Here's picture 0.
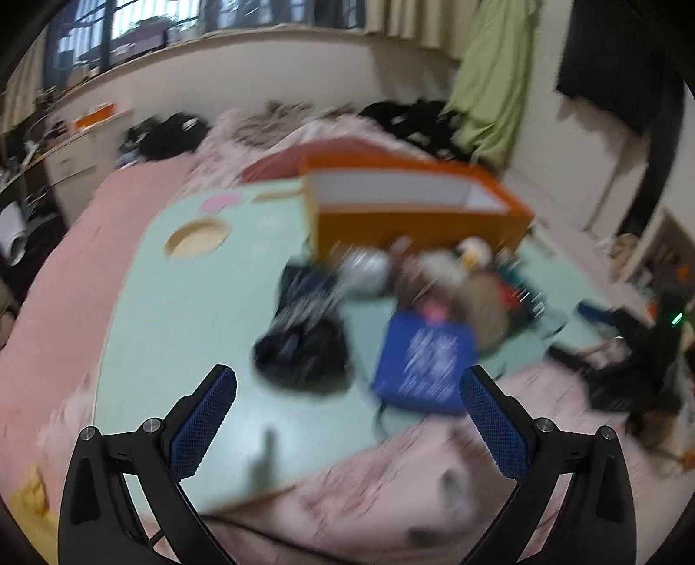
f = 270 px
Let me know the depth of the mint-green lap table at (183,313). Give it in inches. It's 7.7 in away.
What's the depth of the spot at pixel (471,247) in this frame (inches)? About 8.8 in from the camera.
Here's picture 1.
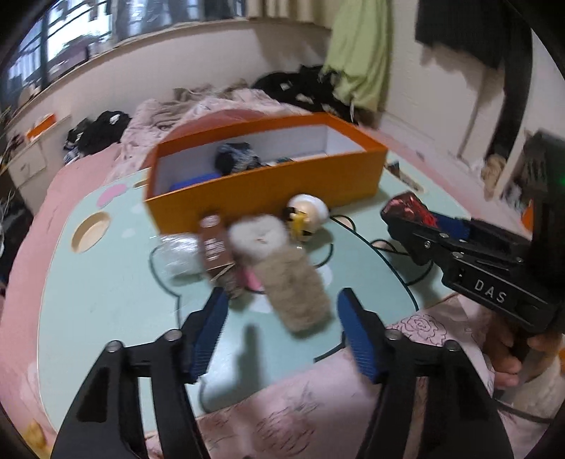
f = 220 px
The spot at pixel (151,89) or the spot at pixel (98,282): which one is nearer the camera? The spot at pixel (98,282) is closer.
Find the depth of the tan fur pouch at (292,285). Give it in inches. Estimated at 5.4 in.
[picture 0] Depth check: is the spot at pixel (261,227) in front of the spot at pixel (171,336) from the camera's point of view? No
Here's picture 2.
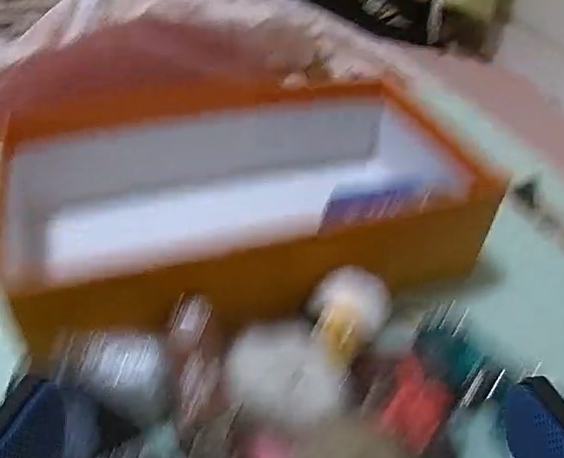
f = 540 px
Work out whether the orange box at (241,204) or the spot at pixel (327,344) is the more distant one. Probably the orange box at (241,204).
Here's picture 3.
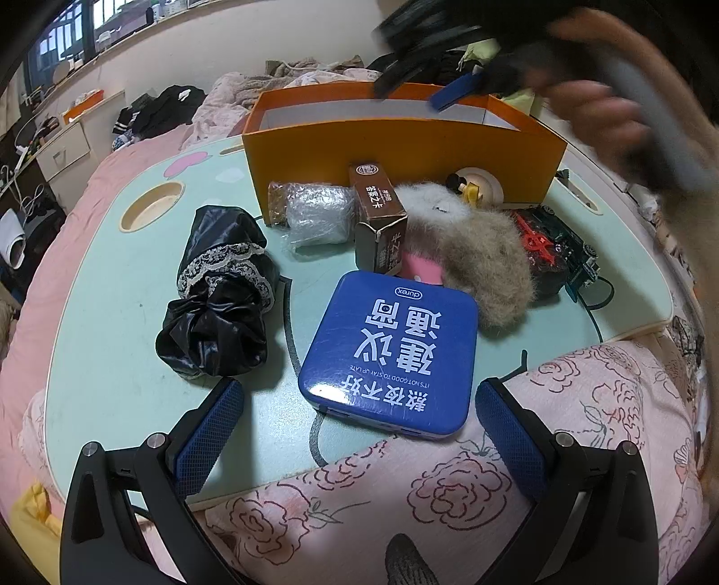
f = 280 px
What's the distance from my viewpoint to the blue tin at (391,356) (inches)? It's roughly 4.1 in from the lens.
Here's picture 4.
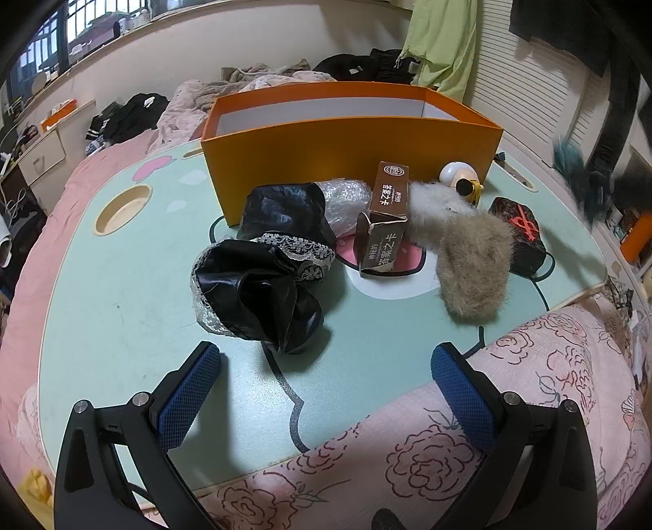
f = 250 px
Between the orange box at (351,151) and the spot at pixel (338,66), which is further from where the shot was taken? The spot at pixel (338,66).
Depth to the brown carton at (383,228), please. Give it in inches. Maybe 4.6 in.
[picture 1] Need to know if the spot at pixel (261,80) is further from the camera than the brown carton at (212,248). Yes
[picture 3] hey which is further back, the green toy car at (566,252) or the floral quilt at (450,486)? It's the green toy car.
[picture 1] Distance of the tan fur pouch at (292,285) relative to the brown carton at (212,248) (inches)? ~2.5 in
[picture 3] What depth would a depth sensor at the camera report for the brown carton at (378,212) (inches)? About 4.8 in from the camera.
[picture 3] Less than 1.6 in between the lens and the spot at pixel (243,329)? No
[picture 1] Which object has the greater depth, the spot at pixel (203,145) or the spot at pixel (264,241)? The spot at pixel (203,145) is more distant.
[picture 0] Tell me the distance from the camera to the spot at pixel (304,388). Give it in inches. The depth is 6.5 in.
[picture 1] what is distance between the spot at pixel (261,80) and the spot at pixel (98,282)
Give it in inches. 53.8 in
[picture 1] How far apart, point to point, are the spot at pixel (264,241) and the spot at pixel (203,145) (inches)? That's roughly 6.3 in.
